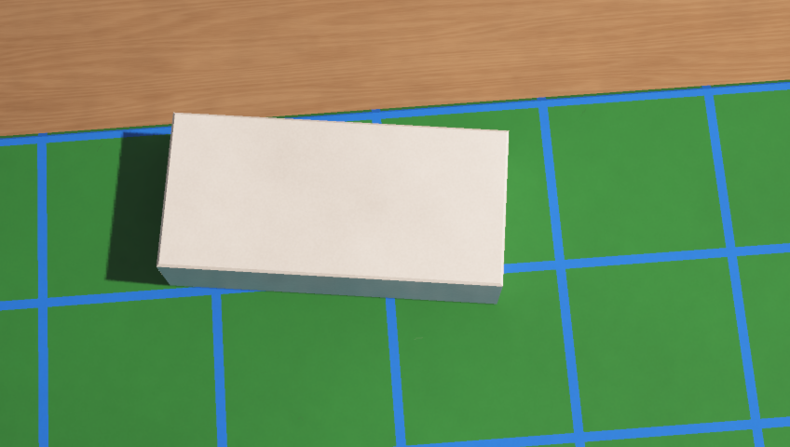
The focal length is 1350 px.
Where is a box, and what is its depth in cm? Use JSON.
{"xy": [334, 208], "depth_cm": 42.4}
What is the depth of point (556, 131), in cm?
46.0
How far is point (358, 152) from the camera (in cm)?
42.8
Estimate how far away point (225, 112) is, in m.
1.355
